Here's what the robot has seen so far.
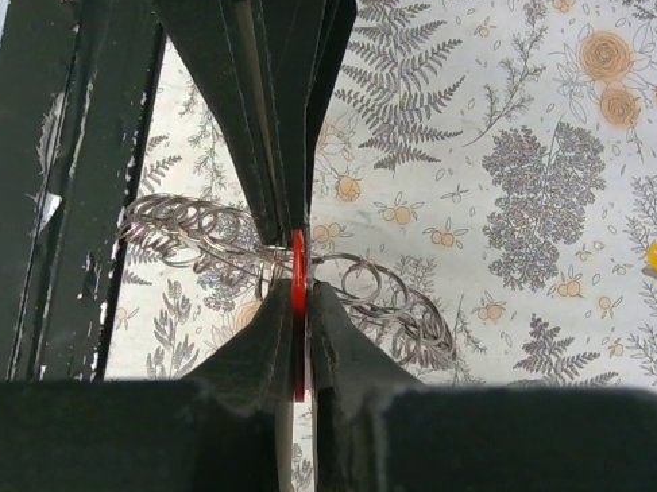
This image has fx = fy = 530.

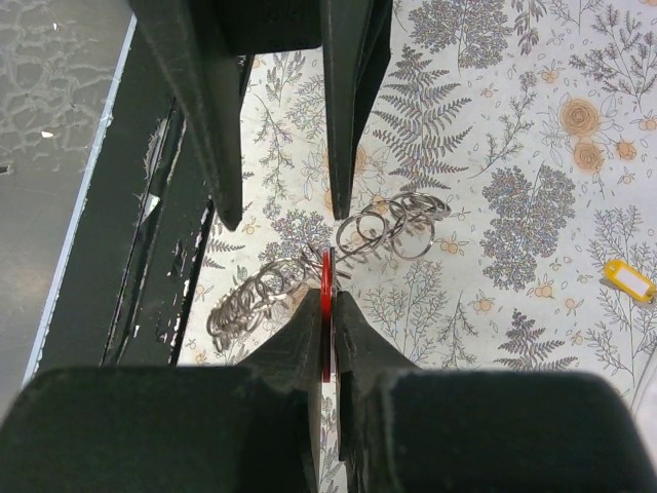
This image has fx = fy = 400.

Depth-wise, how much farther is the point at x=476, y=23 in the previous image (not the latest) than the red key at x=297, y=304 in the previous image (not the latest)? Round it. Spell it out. twenty-eight centimetres
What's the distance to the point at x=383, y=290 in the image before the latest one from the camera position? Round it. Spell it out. thirty-eight centimetres
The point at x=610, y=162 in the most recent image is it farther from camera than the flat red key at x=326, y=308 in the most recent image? yes
